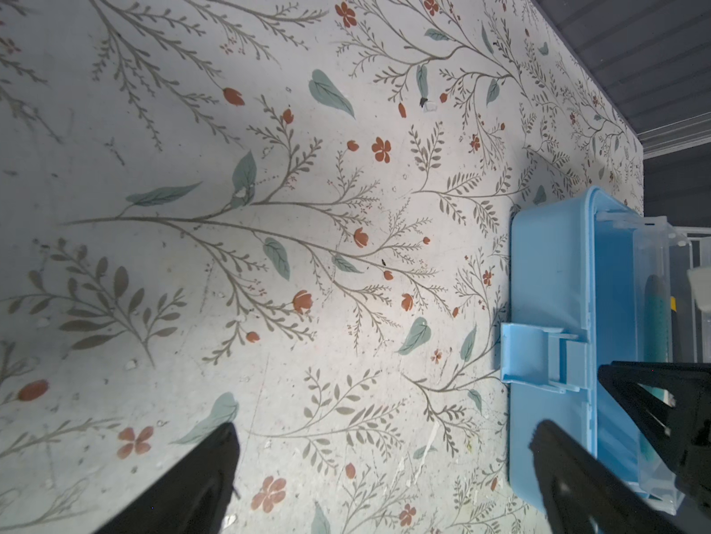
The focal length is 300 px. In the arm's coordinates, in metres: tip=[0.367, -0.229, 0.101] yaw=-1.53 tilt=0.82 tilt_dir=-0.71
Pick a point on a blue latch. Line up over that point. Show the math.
Blue latch: pixel (543, 354)
Going straight down, the gripper lands at: (288, 381)
Error right in the image ≈ 0.200 m
Error up in the image ≈ -0.003 m
Image right, in the arm's axes = (cos(yaw), sin(yaw)) = (cos(-1.53), sin(-1.53)) = (0.041, -0.999)
Image up, in the arm's axes = (-sin(yaw), cos(yaw)) = (0.999, 0.041)
Move = error right · image right + error up · image up = 0.200 · (0.041, -0.999) + (-0.003) · (0.999, 0.041) = (0.005, -0.200) m
New position = tip + move = (0.367, -0.229) + (0.005, -0.200) = (0.372, -0.429) m
Distance to move = √(0.005² + (-0.200)²) = 0.200 m
Lined up before the move (within 0.02 m)? 0.200 ≥ 0.02, so no
